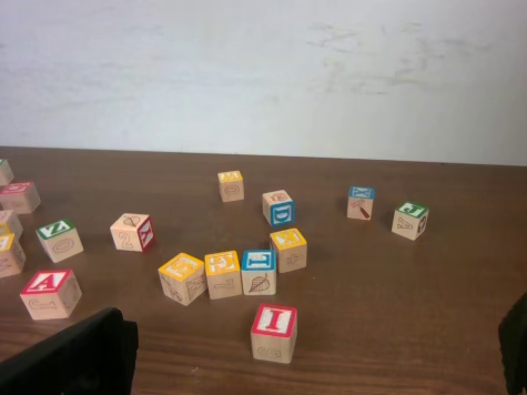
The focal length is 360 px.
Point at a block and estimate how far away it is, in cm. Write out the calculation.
Location: (273, 334)
Endpoints: (269, 361), (277, 305)
Size in the image = sqrt((277 - 269)**2 + (361 - 305)**2) = 57 px
Real size ~ 4.2 cm
Distance from the camera = focal length * real size / size in the image = 360 * 4.2 / 57 = 26.5 cm
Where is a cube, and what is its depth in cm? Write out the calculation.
Location: (181, 273)
Endpoints: (164, 293), (203, 264)
Size in the image = sqrt((203 - 164)**2 + (293 - 264)**2) = 49 px
Real size ~ 4.7 cm
Distance from the camera = focal length * real size / size in the image = 360 * 4.7 / 49 = 34.5 cm
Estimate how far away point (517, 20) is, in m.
0.504
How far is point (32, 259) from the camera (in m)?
0.381
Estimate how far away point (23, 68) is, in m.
0.585
